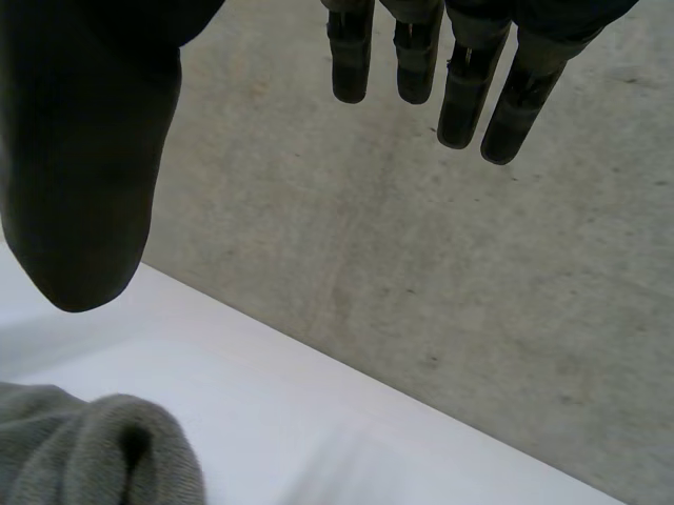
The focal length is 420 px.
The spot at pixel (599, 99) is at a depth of 58 centimeters.
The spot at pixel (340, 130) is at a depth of 71 centimeters.
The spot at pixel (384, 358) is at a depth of 71 centimeters.
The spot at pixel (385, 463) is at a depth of 52 centimeters.
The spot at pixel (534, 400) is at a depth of 64 centimeters.
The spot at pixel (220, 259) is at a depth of 81 centimeters.
